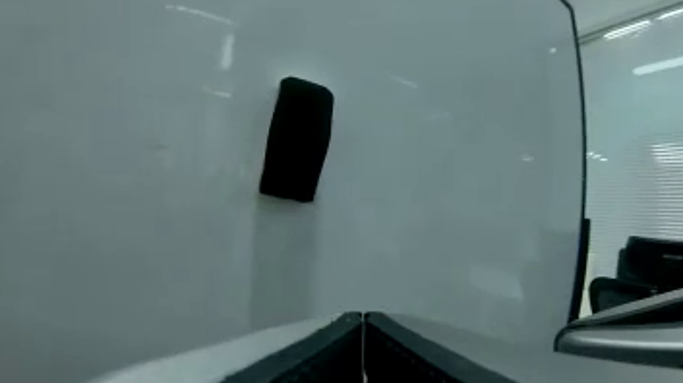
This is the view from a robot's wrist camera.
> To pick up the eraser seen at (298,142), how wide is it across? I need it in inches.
Around 2.1in across.
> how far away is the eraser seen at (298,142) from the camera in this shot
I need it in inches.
It's 10.2in away.
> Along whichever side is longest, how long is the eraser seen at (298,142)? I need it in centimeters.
It's about 11.2cm long.
